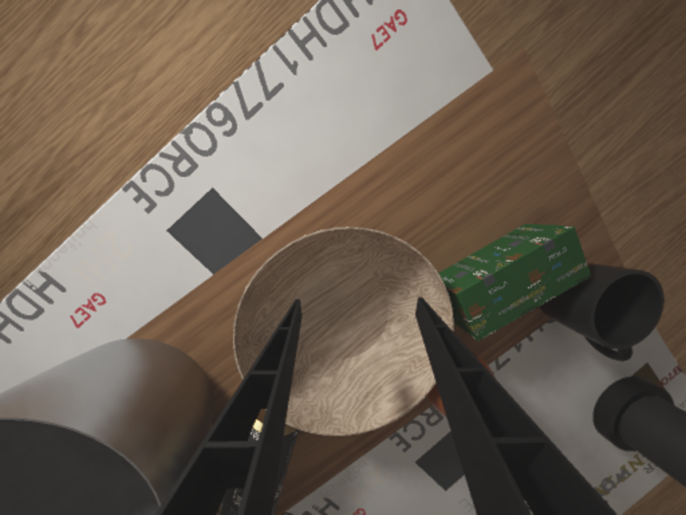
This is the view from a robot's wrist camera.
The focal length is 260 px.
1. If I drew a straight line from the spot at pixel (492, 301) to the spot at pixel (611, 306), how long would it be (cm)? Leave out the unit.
16.0
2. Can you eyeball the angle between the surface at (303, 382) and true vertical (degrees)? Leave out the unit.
49
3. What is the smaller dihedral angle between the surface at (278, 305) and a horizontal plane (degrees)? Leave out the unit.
33
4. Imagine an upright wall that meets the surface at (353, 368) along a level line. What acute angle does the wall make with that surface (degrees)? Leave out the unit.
61
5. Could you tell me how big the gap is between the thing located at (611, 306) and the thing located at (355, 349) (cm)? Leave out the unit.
12.5
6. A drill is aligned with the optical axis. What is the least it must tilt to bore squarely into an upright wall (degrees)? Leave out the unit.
78
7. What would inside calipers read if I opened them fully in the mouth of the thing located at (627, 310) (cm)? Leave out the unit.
6.7
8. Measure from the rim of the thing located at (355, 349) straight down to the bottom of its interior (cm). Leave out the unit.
5.0
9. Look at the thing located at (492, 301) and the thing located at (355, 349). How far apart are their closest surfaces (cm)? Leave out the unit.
0.8
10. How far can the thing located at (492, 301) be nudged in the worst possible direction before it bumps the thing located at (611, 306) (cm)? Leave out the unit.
0.8
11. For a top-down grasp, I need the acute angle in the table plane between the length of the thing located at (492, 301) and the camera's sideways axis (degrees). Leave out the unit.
29
